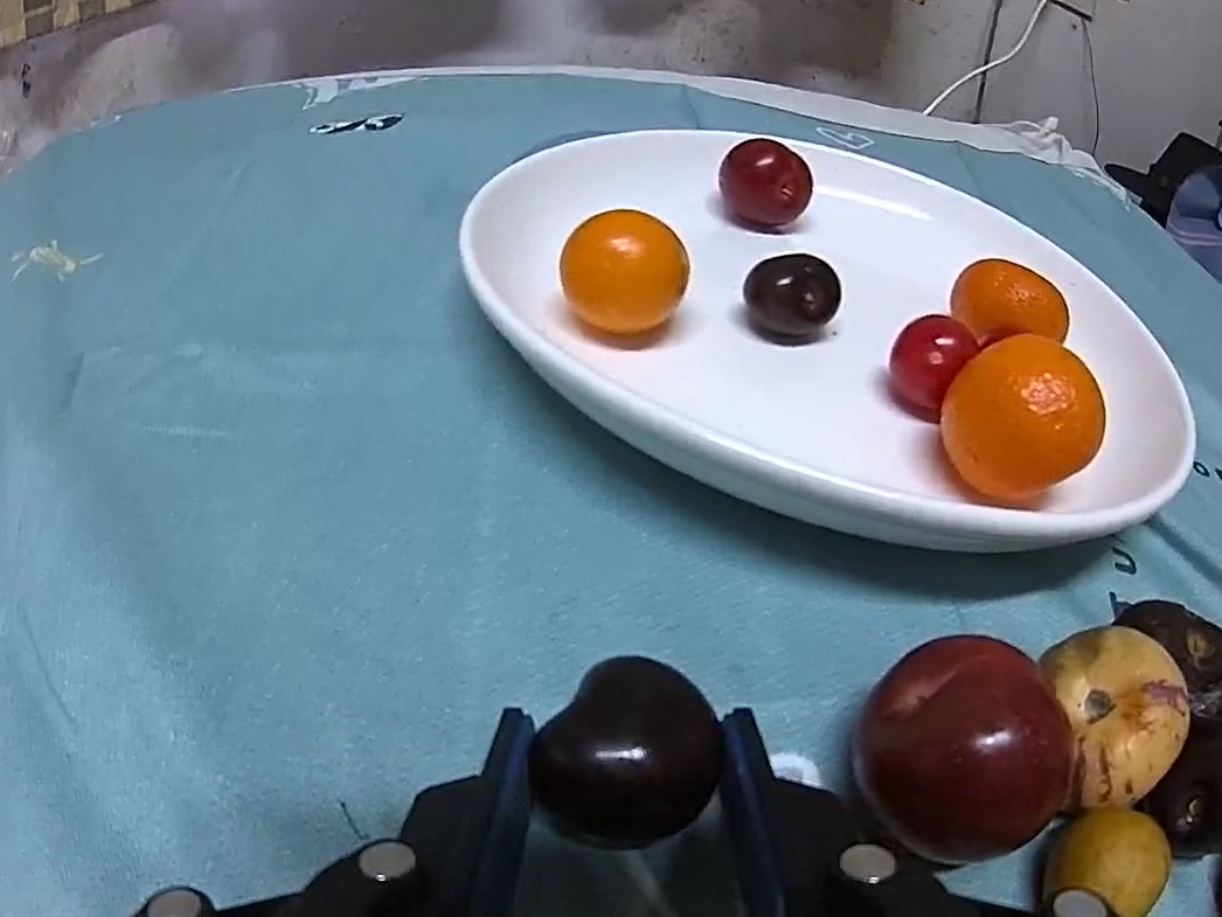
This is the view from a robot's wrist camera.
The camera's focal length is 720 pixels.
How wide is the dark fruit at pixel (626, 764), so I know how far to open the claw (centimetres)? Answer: 2.7cm
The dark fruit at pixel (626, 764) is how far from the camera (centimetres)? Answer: 10.5cm
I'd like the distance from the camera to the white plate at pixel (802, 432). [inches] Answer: 7.5in
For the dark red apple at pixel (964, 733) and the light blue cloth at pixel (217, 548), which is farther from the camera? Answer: The light blue cloth
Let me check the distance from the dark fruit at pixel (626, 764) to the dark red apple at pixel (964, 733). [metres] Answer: 0.053m
